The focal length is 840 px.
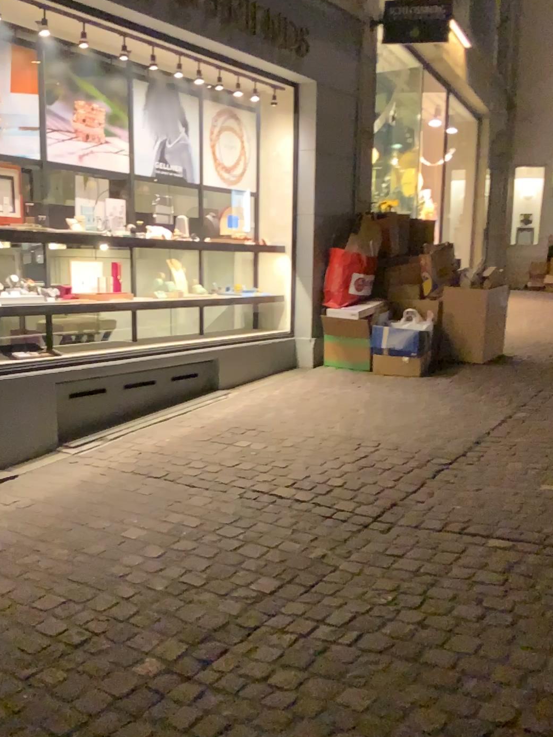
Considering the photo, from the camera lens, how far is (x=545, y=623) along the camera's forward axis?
2.60 meters

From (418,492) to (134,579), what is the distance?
4.76 ft

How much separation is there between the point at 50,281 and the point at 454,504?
270 cm

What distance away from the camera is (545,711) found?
214 centimetres

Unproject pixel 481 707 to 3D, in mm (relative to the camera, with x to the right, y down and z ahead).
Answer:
(548, 905, 2189)

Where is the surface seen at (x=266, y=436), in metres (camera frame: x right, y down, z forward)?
(-0.06, 0.39, 4.86)

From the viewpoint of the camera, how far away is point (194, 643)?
2.69 metres

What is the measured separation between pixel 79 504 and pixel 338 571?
4.55 ft

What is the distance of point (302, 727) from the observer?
2189 millimetres

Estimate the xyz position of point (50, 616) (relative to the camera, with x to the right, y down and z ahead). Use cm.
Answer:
(-78, 85, 290)

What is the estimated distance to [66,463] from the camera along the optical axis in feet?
14.7

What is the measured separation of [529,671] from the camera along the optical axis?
91.9 inches

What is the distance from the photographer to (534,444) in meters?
4.54

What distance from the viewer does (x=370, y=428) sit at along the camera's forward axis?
496 centimetres

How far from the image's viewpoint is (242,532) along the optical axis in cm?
357
